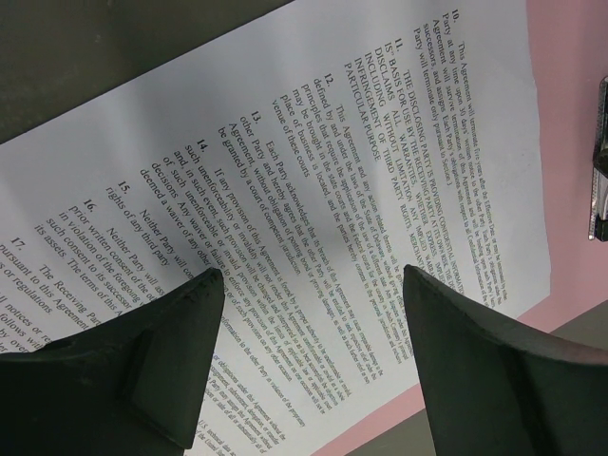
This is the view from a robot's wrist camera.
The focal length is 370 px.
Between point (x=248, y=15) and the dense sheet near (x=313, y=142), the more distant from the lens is the dense sheet near (x=313, y=142).
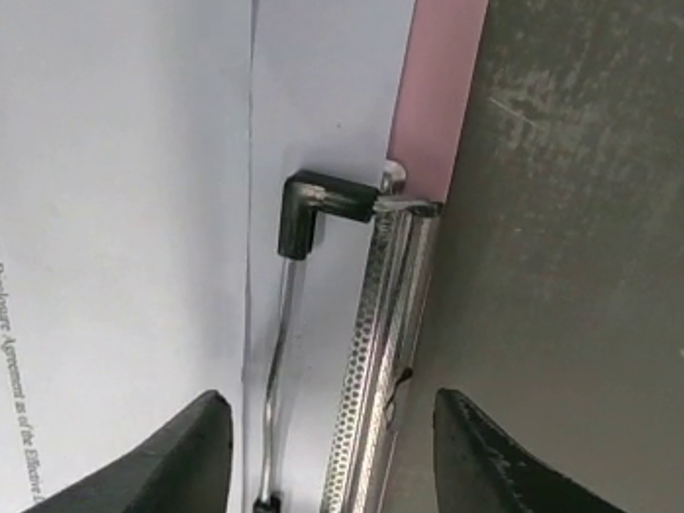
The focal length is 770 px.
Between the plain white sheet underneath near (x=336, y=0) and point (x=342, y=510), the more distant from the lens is point (x=342, y=510).
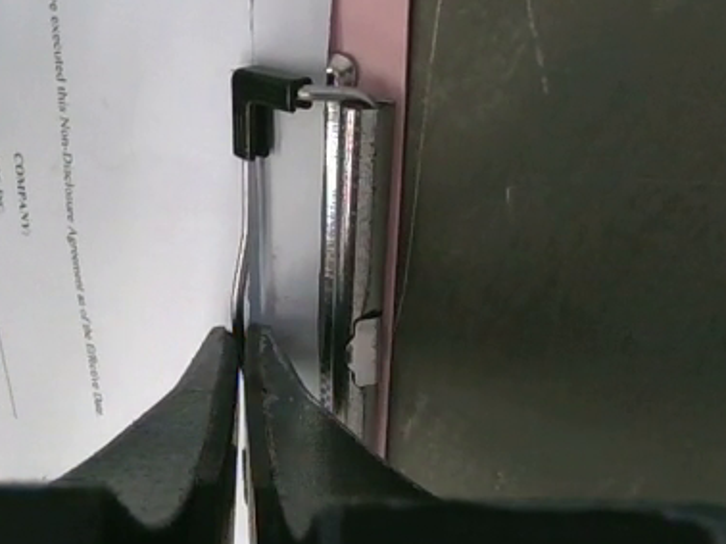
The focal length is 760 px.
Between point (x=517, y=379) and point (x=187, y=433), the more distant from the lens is point (x=517, y=379).
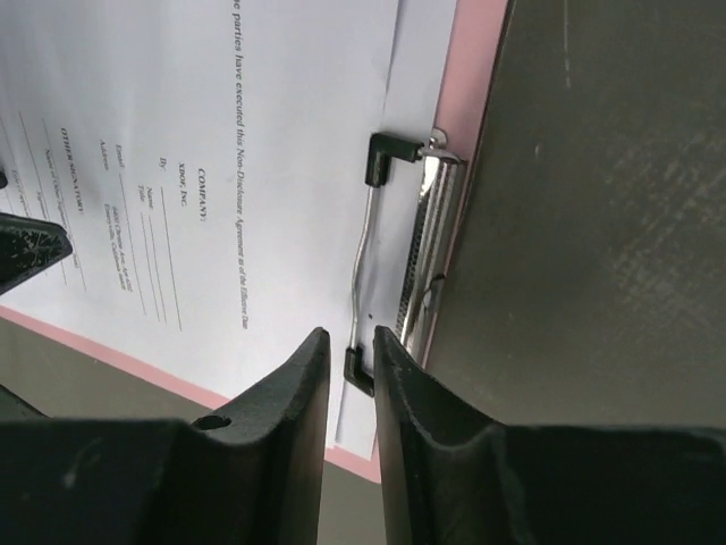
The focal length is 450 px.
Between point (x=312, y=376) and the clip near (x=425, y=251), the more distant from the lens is the clip near (x=425, y=251).
